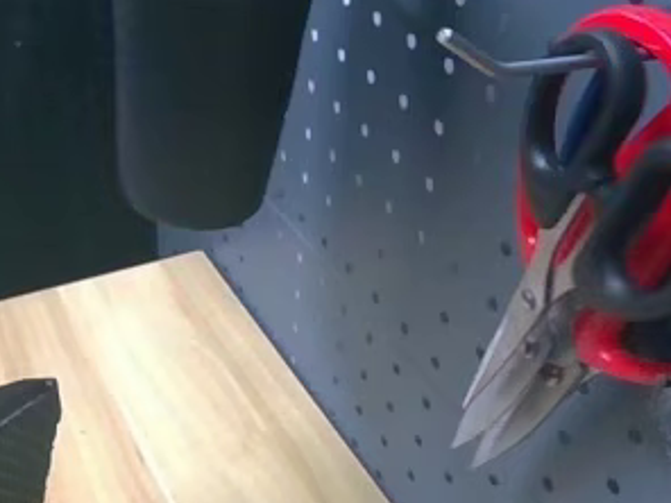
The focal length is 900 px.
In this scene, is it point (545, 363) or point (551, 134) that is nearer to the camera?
point (551, 134)

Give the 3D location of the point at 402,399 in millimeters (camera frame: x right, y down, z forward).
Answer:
(31, 70, 419)

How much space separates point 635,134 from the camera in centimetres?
21.1

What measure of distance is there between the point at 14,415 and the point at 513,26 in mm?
241

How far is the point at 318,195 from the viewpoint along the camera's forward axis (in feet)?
1.489

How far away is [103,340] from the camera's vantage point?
0.546m

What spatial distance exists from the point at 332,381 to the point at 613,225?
295mm

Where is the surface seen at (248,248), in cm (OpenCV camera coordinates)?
(-5.6, -0.2, 56.7)

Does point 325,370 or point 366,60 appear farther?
point 325,370

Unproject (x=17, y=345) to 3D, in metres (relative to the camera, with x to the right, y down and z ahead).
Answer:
(-0.196, 0.058, 0.537)

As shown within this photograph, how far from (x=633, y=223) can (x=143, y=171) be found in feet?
0.661

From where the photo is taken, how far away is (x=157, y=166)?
13.53 inches

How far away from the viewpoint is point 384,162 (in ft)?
1.268

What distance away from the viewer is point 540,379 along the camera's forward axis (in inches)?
10.63

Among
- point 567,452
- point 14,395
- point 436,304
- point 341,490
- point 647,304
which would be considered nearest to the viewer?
point 14,395

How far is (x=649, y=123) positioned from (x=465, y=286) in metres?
0.151

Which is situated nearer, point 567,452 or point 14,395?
point 14,395

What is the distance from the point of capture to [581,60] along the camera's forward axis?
203 millimetres

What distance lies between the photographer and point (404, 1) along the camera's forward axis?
345 millimetres

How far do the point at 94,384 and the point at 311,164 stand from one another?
18.5 cm

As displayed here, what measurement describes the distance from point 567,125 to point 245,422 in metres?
0.307

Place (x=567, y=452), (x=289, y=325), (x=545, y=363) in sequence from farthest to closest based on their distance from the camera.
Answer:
(x=289, y=325) → (x=567, y=452) → (x=545, y=363)

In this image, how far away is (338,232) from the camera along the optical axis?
44.4cm
